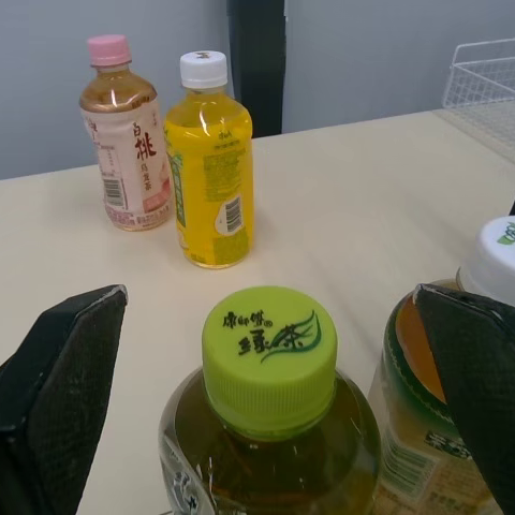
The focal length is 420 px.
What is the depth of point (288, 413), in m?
0.084
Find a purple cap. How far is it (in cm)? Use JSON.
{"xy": [109, 50], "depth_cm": 30.6}
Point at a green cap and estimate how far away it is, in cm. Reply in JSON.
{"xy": [269, 338], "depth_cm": 8.6}
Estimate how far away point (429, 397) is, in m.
0.120
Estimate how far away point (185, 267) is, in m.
0.342
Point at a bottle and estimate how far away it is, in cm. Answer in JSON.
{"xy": [269, 433], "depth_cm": 8.8}
